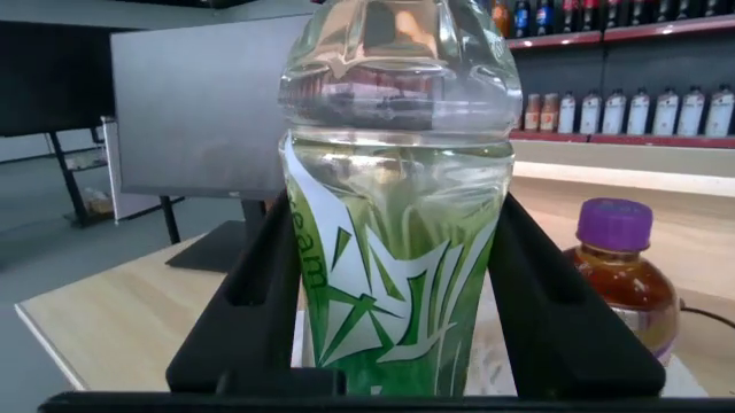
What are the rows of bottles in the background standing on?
Wall shelves
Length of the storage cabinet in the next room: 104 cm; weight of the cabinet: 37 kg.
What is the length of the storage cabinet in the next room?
104 cm
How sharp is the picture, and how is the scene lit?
The picture is a little soft, and the indoor scene is fairly evenly lit.
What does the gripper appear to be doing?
It appears to be gripping a clear plastic bottle with a green label.
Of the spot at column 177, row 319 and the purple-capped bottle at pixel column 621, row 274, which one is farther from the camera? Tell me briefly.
The spot at column 177, row 319 lies farther out.
